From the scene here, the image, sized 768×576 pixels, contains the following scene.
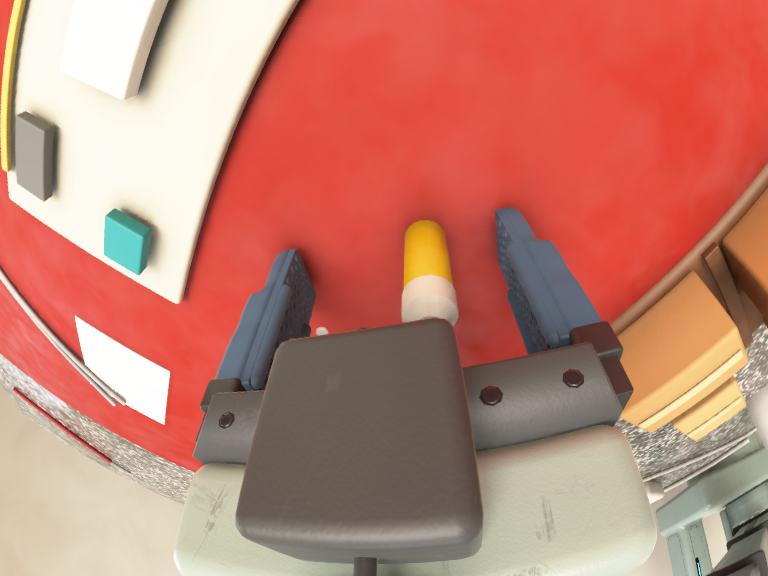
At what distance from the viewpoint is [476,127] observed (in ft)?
0.397

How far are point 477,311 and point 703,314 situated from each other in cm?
12.8

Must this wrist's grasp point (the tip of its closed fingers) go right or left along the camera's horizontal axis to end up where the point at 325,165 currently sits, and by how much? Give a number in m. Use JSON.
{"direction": "left", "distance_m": 0.031}

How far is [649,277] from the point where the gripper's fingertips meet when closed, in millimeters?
142

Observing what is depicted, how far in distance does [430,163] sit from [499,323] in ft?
0.320

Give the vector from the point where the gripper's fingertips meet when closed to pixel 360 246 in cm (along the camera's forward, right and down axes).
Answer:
(0.2, -1.8, -0.4)

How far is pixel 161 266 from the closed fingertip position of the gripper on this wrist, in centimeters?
12.7

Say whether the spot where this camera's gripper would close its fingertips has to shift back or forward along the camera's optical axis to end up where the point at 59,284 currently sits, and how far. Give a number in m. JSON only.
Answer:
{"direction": "forward", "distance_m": 0.033}

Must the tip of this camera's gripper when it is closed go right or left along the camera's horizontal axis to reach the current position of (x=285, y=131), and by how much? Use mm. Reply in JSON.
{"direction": "left", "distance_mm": 46}

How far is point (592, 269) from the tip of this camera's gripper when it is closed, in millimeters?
100

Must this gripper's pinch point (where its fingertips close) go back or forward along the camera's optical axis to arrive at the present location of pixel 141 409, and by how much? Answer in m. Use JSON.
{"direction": "forward", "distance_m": 0.139}

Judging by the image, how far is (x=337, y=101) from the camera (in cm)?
11.8

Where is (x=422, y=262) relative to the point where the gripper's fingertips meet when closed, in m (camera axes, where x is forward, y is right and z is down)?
(-0.033, 0.007, 0.006)

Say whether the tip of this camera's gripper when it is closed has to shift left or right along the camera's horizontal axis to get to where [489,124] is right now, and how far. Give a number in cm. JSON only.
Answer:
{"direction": "right", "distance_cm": 3.3}

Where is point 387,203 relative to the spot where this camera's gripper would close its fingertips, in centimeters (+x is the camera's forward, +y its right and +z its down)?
(-1.3, -0.5, -2.0)

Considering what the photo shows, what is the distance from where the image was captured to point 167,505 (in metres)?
1.431

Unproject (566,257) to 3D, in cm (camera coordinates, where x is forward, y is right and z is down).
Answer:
(15.5, 8.9, -1.5)

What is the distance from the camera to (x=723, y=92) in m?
0.088

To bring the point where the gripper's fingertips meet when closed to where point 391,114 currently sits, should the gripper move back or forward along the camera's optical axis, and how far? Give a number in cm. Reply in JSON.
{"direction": "back", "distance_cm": 3.7}

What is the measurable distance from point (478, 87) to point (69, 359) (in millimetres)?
406
